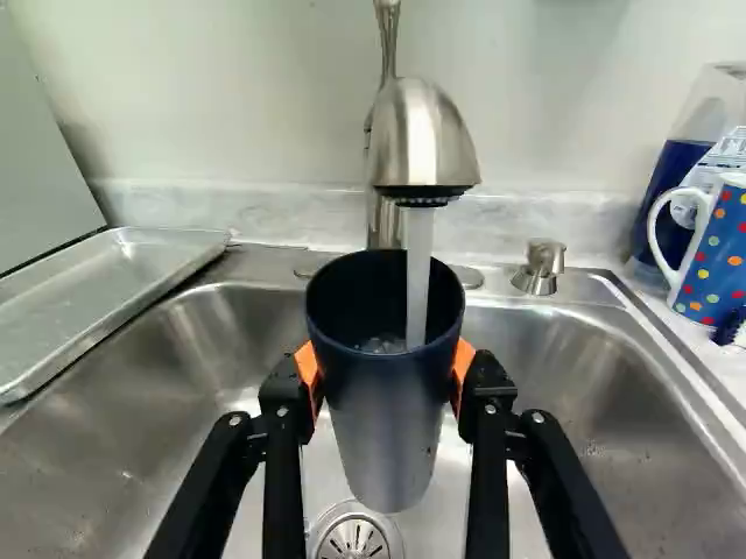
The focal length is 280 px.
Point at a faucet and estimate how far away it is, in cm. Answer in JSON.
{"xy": [534, 278], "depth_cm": 34.4}
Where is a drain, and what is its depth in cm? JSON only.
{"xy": [347, 532], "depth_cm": 32.8}
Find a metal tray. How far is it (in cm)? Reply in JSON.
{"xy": [71, 297], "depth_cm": 34.2}
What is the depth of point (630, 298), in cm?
33.1
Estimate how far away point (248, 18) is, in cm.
33.4
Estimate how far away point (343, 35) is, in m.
0.332
